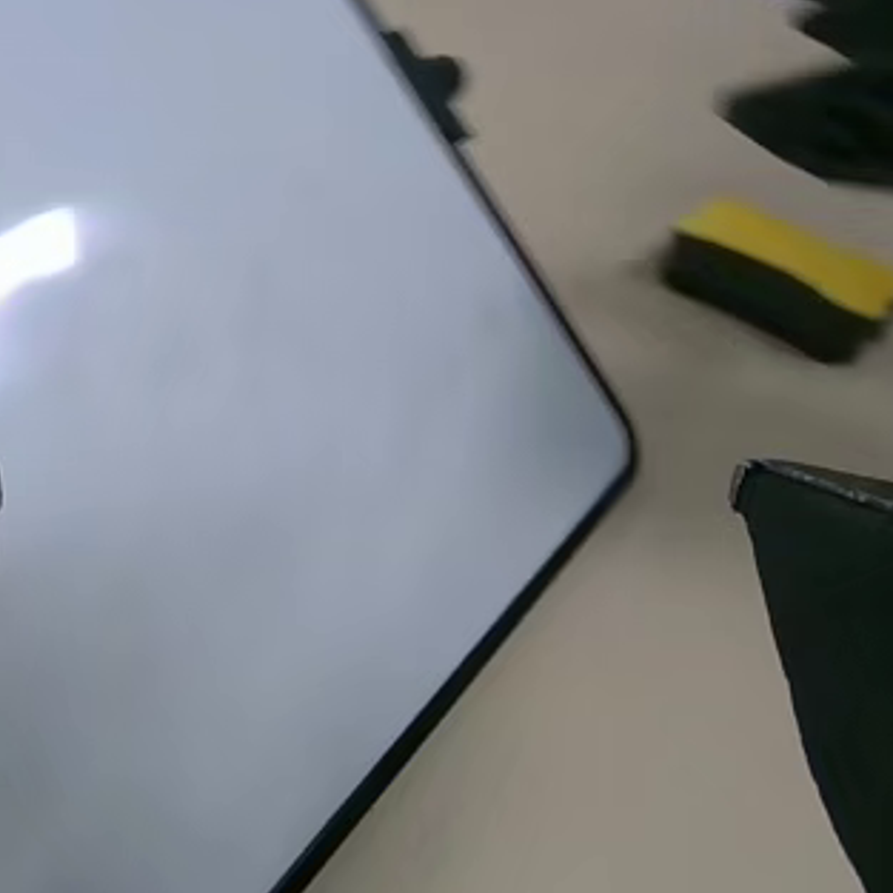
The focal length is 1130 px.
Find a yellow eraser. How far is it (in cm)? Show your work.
Position in the image: (783, 278)
Opposite edges: (674, 234), (885, 328)
Span in the image = √((885 - 674)² + (328 - 234)²) = 231 px
Actual span ≈ 6.8 cm
Distance = focal length × actual span / span in the image = 1130 × 6.8 / 231 = 33.3 cm
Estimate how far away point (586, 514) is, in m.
0.270
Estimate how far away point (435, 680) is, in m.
0.226
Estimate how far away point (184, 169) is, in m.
0.227
